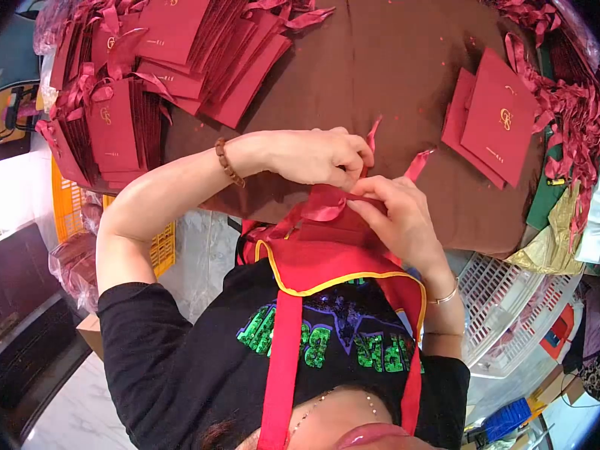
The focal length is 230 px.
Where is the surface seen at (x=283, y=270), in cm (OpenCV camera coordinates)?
(-1.8, 5.0, 25.0)

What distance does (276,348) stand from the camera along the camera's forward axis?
0.18 metres

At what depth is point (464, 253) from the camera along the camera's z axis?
33.63 inches

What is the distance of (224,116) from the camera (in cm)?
26.2

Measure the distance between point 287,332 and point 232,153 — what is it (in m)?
0.17

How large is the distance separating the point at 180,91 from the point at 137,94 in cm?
7.6

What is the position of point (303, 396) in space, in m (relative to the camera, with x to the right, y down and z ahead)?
(0.004, 0.141, 0.152)

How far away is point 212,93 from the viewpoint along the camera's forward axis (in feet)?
0.77

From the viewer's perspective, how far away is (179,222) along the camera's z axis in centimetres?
95.4

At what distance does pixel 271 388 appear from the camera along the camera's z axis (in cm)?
15.1

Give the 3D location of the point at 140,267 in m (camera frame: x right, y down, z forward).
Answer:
(-0.152, 0.040, 0.179)

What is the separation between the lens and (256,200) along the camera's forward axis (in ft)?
1.05

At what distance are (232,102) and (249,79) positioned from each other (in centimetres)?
3.6

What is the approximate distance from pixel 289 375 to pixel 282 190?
0.745 feet

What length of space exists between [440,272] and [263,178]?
0.25 m

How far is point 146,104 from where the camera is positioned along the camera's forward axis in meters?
0.24

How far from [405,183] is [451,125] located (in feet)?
0.38

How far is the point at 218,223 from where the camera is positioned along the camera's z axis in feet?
3.06
